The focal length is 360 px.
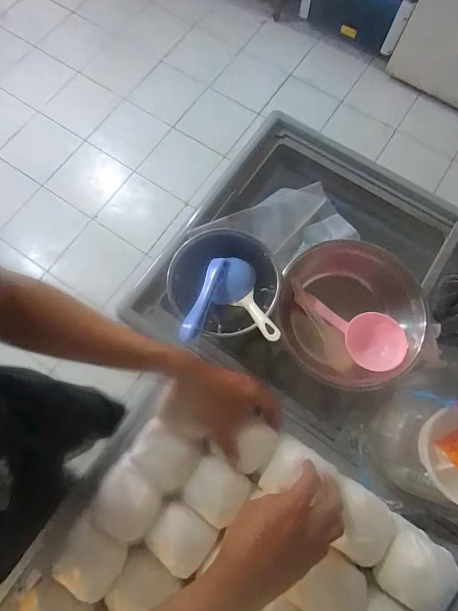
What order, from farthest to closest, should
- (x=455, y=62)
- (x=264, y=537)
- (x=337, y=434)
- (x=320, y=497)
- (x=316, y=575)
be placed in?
(x=455, y=62) > (x=337, y=434) > (x=316, y=575) > (x=320, y=497) > (x=264, y=537)

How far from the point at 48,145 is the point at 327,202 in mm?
1548

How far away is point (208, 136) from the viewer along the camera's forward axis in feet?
5.551

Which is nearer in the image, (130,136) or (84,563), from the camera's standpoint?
(84,563)

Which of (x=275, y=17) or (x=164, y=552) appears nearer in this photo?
(x=164, y=552)

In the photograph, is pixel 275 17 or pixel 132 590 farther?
pixel 275 17

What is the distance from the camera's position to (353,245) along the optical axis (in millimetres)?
638

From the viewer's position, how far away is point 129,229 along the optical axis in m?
1.575

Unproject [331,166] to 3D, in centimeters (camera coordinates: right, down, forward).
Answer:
(22.1, -30.0, 76.8)

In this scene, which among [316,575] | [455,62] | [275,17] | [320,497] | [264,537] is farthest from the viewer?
[275,17]

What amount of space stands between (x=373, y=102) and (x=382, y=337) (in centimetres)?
156.0

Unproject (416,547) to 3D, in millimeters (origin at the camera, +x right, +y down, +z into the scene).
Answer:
(218, 280, 437)

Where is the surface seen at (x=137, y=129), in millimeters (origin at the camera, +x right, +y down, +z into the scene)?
(-443, -849, 1697)

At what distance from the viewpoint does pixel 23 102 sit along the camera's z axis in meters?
1.697

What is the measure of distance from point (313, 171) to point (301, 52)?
140.4cm

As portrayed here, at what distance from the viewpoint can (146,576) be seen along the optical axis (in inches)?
18.65

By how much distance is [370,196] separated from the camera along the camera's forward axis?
76.5cm

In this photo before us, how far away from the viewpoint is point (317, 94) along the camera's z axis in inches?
68.13

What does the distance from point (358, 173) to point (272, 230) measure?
227 mm

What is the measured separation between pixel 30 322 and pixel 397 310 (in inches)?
21.68

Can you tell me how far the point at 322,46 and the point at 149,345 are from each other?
6.429 ft

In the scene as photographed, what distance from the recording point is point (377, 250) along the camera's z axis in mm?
632

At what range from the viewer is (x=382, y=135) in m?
1.683
